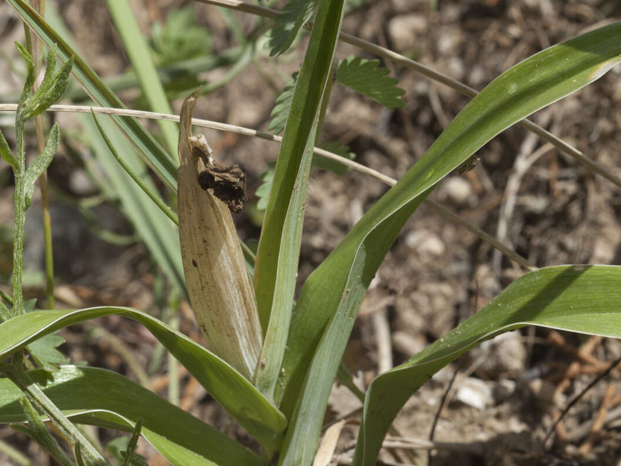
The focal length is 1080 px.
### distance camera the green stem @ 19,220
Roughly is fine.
Approximately 170 mm.

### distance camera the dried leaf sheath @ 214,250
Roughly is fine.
Approximately 189 mm.

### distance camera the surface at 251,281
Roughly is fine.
Approximately 200 mm.

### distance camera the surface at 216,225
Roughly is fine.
Approximately 188 mm.

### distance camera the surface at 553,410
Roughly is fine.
Approximately 257 mm.

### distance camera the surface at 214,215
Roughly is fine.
Approximately 187 mm.

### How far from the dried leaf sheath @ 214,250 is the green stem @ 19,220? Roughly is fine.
Approximately 36 mm.

